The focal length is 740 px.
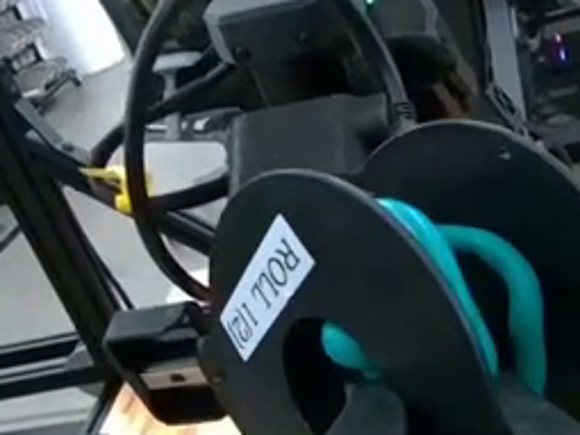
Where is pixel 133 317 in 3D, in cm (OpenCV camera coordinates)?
(-5.8, 3.8, 28.3)

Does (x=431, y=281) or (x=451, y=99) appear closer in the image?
(x=431, y=281)

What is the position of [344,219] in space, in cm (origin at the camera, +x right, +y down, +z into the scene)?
(0.7, 0.0, 9.2)

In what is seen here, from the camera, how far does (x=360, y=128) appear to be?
0.231 metres

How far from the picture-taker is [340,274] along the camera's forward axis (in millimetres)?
94

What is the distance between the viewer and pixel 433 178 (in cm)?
11.3

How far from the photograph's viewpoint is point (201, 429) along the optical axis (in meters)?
0.586

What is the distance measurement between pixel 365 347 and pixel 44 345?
713mm

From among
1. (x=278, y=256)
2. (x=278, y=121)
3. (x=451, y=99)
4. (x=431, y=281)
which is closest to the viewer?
(x=431, y=281)

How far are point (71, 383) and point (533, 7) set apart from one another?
7.135 feet

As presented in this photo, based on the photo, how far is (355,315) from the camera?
0.094 meters

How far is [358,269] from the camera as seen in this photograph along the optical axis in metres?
0.092

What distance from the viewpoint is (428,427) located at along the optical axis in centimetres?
8.8

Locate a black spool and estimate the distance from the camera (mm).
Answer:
(421, 347), 86 mm

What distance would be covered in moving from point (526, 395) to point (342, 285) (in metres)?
0.027

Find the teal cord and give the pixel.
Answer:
[524,299]

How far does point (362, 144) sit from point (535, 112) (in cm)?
254.1

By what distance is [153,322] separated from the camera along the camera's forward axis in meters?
0.277
